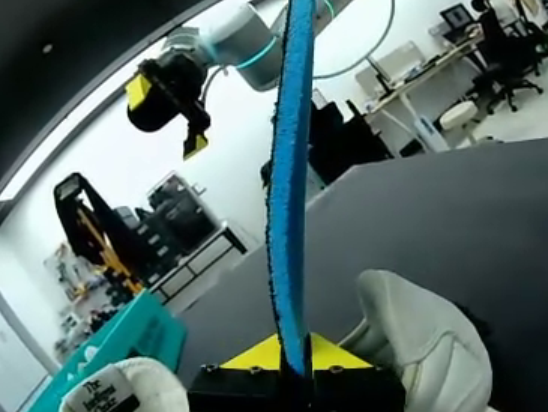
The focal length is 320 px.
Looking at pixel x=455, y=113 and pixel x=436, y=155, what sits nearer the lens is pixel x=436, y=155.
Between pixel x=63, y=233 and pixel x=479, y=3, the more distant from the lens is pixel x=63, y=233.
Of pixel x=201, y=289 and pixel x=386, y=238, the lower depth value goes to pixel x=386, y=238.
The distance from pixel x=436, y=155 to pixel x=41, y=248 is 3.86 metres.
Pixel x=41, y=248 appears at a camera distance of 2.91 metres.
